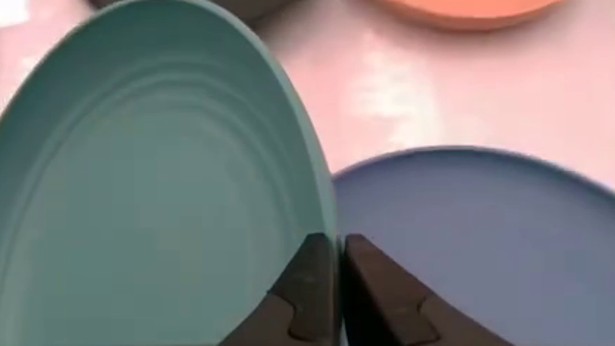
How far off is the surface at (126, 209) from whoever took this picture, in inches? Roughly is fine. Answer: 7 in.
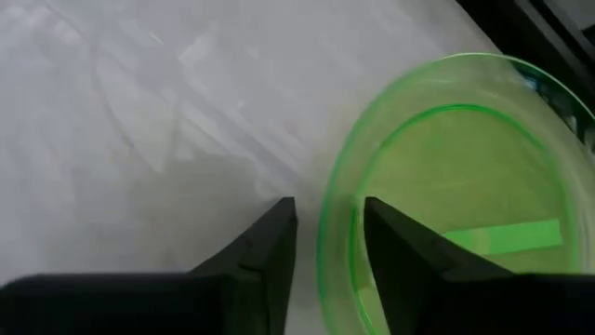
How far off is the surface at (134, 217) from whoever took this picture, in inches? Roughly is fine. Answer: 4 in.
